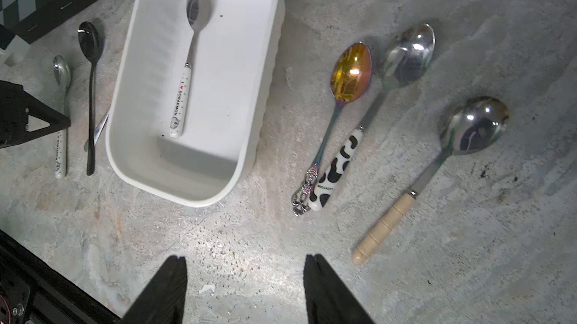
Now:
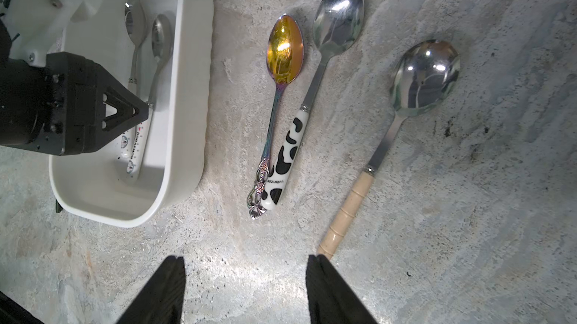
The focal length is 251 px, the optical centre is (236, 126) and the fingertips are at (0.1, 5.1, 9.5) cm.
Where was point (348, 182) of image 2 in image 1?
[389, 199]
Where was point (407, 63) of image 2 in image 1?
[465, 112]
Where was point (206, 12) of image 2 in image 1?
[280, 20]
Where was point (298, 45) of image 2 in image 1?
[366, 73]
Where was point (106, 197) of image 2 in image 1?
[152, 171]
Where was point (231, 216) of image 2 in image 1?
[273, 209]
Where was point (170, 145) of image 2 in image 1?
[245, 142]
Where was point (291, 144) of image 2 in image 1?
[345, 157]
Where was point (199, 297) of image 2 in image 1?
[232, 274]
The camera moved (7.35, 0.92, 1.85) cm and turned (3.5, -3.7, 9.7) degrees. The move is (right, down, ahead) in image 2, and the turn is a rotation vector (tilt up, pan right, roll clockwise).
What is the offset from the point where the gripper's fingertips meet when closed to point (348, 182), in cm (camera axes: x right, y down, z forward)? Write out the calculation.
Match in image 1: (389, 199)
Lens distortion: small
With the camera's turn undone = (389, 199) rotated by (-3.5, 3.7, -9.7) degrees = (427, 189)
Shift in x = 427 - 348 = 79 px
Pixels from centre = 427 - 236 = 191 px
Depth = (focal length × move right - pixels from centre × move ahead) / shift = (251 × 7.35 - 191 × 1.85) / 79 = (1844.85 - 353.35) / 79 = 1491.5 / 79 = 18.9 cm
Right of the camera ≈ 8.4 cm
Down from the camera ≈ 3.9 cm
From the fingertips = (right, down, depth) - fingertips = (8.4, 3.9, 18.9) - (0.1, 5.1, 9.5) = (8.3, -1.2, 9.4) cm
Between the fingers? no
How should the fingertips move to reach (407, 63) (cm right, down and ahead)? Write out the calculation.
Match in image 1: (465, 112)
Lens distortion: small
With the camera's turn undone = (465, 112) rotated by (-3.5, 3.7, -9.7) degrees = (490, 85)
Shift in x = 490 - 407 = 83 px
Pixels from centre = 490 - 236 = 254 px
Depth = (focal length × move right - pixels from centre × move ahead) / shift = (251 × 7.35 - 254 × 1.85) / 83 = (1844.85 - 469.9) / 83 = 1374.95 / 83 = 16.6 cm
Right of the camera ≈ 11.3 cm
Down from the camera ≈ -3.9 cm
From the fingertips = (right, down, depth) - fingertips = (11.3, -3.9, 16.6) - (0.1, 5.1, 9.5) = (11.2, -9.0, 7.1) cm
Between the fingers? no
